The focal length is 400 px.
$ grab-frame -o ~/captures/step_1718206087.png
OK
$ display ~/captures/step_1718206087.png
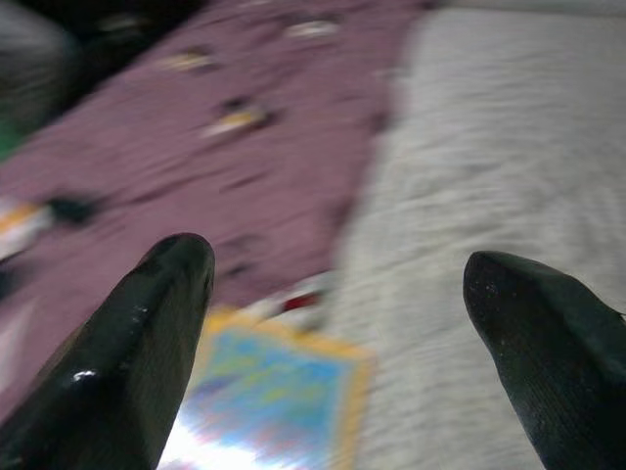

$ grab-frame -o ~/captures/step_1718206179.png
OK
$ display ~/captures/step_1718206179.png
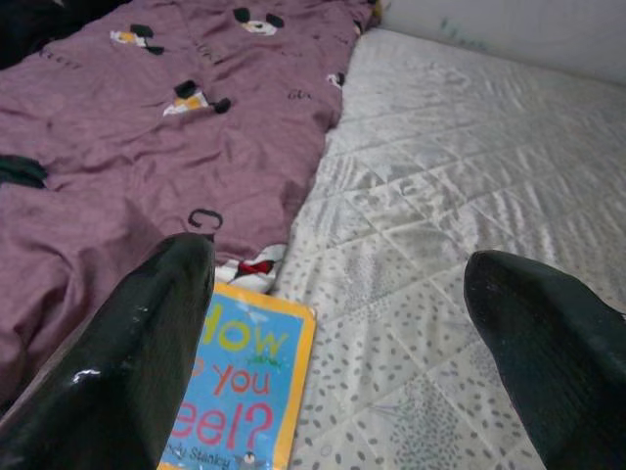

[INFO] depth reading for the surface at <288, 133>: 677 millimeters
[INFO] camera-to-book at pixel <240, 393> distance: 364 millimeters
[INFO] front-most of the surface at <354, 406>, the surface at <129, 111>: the surface at <354, 406>
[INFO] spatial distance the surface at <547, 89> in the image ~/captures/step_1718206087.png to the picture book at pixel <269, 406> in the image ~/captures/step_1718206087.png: 804 millimeters
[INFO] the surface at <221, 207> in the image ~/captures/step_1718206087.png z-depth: 519 millimeters
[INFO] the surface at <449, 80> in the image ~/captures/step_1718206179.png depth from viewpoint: 1033 millimeters
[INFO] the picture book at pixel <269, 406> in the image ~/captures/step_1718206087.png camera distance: 346 millimeters
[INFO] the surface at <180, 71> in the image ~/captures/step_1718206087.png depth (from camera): 853 millimeters
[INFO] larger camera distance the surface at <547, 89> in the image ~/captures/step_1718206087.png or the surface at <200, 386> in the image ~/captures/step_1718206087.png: the surface at <547, 89> in the image ~/captures/step_1718206087.png
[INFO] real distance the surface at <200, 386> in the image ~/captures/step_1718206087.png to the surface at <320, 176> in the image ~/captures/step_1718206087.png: 308 millimeters
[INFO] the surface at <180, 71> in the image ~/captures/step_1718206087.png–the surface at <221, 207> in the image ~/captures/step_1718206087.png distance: 488 millimeters
